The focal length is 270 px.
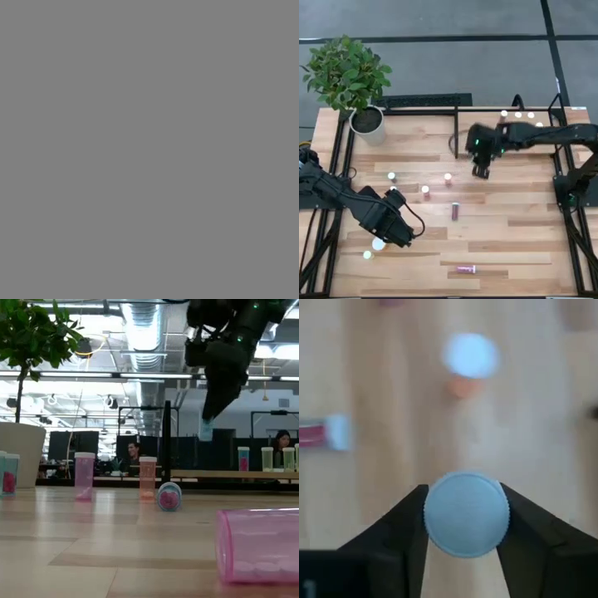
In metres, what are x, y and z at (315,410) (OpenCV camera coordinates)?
(-0.106, -0.030, 0.208)

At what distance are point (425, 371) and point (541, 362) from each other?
0.093 metres

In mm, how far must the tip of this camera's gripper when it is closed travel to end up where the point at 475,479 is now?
27

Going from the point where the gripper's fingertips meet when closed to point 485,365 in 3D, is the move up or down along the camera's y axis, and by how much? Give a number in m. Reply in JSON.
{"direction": "up", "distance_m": 0.066}

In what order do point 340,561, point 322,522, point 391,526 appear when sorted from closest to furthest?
point 340,561, point 391,526, point 322,522

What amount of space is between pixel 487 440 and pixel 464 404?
0.033m

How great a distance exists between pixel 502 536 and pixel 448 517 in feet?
0.058

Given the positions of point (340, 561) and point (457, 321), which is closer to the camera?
point (340, 561)

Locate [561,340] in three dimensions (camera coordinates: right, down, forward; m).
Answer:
(0.091, -0.087, 0.223)

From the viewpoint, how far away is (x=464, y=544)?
82 mm

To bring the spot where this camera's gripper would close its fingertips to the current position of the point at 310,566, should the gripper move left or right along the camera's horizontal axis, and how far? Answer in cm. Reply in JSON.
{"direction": "left", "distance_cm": 2.2}

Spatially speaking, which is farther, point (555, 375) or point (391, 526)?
point (555, 375)

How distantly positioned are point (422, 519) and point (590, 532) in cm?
18.0

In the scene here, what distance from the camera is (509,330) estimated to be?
221 mm

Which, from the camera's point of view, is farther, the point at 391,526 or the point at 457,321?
the point at 457,321

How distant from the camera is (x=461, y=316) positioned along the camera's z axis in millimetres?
219

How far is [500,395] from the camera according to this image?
21.7 cm

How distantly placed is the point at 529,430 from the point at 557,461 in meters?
0.033

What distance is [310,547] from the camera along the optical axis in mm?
202

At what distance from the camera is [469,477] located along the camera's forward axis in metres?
0.084

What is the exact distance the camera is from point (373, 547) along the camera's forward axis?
5.8cm

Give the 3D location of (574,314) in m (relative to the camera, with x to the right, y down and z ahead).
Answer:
(0.102, -0.109, 0.225)

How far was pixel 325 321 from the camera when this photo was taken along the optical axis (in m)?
0.213

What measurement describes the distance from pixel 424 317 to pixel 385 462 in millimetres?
122

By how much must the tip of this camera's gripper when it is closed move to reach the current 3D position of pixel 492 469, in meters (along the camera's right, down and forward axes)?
(0.030, -0.002, 0.104)

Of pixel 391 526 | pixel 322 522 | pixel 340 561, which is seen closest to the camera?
pixel 340 561

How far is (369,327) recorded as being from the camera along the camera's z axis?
214 millimetres
